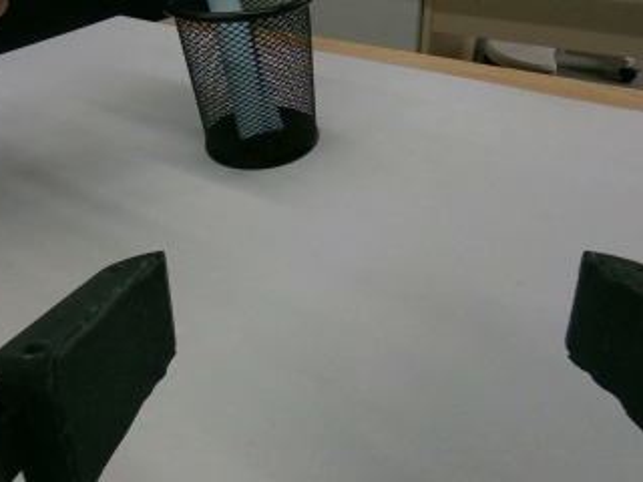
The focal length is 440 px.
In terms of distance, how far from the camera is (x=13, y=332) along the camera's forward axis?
204 millimetres

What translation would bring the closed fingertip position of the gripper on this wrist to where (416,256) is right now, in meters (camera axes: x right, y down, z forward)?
(0.038, 0.001, 0.114)

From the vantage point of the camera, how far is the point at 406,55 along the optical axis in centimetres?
48.9

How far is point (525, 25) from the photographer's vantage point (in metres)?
1.251

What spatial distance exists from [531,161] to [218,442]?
0.820 feet

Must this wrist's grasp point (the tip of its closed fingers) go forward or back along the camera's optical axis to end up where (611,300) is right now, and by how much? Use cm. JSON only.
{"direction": "back", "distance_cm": 3.3}

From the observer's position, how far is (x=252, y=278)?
0.221 m

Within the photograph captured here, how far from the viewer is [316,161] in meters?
0.299

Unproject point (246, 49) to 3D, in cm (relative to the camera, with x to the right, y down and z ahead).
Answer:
(-4.2, -10.7, 24.3)

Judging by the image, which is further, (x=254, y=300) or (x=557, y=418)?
(x=254, y=300)

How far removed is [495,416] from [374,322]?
61 mm

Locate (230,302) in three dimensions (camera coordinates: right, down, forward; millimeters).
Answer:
(-44, 29, 210)

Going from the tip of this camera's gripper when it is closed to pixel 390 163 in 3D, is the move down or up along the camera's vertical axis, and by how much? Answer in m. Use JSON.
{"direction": "up", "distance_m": 0.058}

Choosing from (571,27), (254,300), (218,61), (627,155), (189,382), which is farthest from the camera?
(571,27)

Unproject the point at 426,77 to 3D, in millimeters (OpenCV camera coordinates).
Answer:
(96, -149, 395)

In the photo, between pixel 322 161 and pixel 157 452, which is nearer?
pixel 157 452

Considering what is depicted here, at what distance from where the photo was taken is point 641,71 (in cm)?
178.5

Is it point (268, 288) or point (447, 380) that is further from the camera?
point (268, 288)

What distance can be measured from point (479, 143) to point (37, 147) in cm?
32.9

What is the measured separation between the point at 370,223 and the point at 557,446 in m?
0.138

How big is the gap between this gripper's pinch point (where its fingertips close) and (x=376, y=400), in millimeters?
80

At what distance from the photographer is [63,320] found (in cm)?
6.5

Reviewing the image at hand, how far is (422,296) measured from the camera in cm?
20.6

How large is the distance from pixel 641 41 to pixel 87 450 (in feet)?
4.858

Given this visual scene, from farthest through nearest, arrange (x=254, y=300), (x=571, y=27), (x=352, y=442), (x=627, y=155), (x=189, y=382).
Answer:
(x=571, y=27), (x=627, y=155), (x=254, y=300), (x=189, y=382), (x=352, y=442)

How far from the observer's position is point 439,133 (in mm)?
317

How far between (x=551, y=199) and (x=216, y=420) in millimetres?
217
